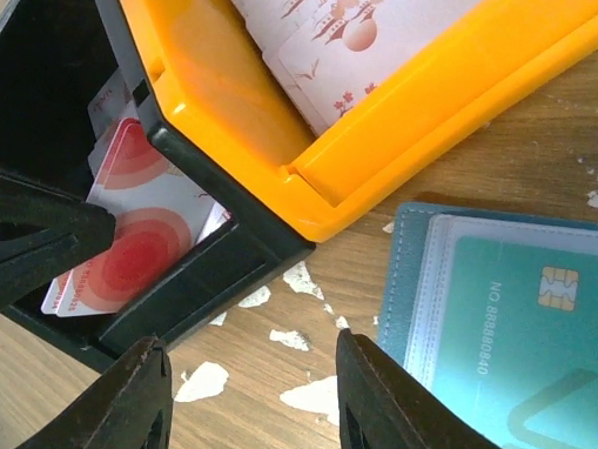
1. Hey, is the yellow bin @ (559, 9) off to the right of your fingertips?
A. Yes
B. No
A.
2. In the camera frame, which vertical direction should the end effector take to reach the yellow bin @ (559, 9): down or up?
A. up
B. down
A.
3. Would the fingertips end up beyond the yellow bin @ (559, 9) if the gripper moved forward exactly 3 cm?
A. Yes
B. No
B.
